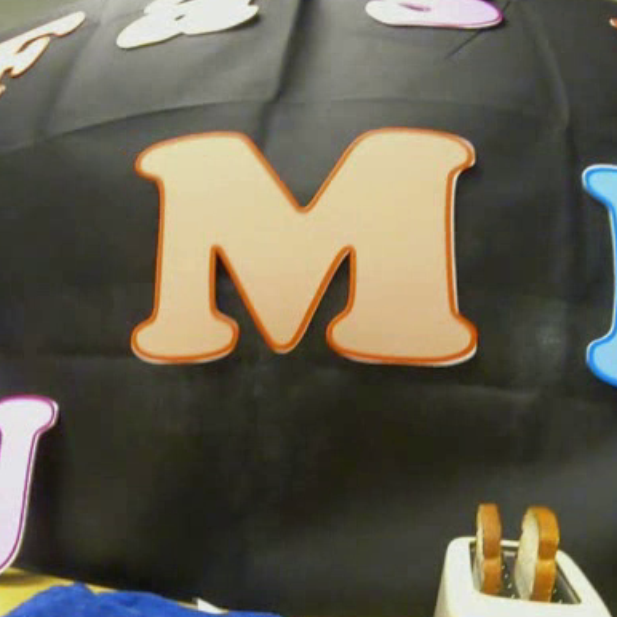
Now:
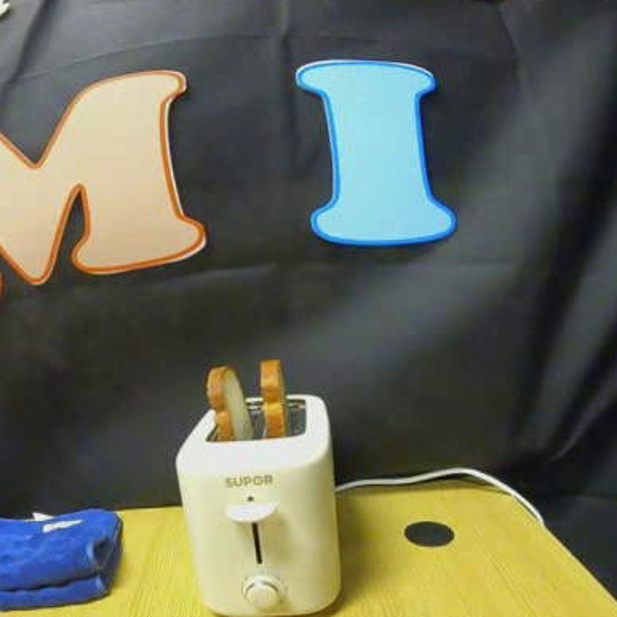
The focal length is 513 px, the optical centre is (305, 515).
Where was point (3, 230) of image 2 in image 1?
[253, 277]
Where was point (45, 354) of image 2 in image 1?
[267, 431]
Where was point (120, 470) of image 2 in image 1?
[313, 579]
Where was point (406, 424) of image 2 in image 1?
out of view
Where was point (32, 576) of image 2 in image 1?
out of view
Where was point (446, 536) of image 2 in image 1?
out of view
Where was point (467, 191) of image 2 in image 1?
out of view
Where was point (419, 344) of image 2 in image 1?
out of view
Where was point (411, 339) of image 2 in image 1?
out of view
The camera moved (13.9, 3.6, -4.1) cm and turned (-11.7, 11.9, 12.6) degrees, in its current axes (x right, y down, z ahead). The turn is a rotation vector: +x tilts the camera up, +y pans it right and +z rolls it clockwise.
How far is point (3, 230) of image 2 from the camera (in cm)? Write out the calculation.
In image 1: (253, 277)
Lens distortion: too large to triangulate
Depth ≈ 45.4 cm
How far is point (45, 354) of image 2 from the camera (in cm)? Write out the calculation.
In image 1: (267, 431)
Lens distortion: too large to triangulate
Depth ≈ 56.9 cm
